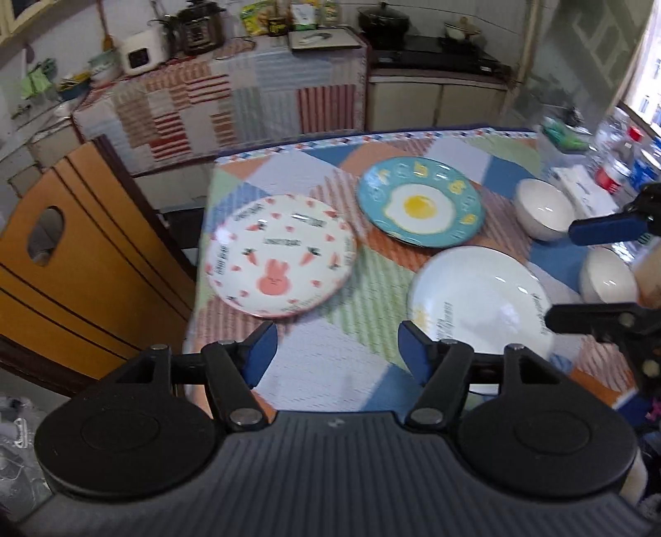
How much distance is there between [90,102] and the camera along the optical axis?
92.5 centimetres

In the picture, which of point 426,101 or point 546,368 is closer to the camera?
point 546,368

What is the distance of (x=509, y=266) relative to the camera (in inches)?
14.46

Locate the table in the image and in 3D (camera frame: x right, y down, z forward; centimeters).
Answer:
[331, 372], at (-0.4, 13.1, 33.1)

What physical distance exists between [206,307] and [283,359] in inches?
5.07

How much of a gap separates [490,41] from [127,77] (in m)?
1.84

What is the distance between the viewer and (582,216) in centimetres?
41.9

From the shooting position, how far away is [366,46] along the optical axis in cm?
101.4

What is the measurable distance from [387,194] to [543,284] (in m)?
0.28

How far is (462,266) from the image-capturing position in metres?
0.38

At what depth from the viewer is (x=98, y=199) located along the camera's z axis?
39.2 centimetres

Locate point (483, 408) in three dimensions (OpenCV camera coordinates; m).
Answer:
(0.035, 0.036, 0.060)

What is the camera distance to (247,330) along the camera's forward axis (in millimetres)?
362

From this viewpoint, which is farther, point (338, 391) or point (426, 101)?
point (426, 101)

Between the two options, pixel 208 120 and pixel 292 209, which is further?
pixel 208 120

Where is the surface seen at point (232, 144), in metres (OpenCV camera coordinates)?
(-0.455, -0.495, 1.262)

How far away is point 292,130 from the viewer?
4.188 ft

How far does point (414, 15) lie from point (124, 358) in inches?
71.69
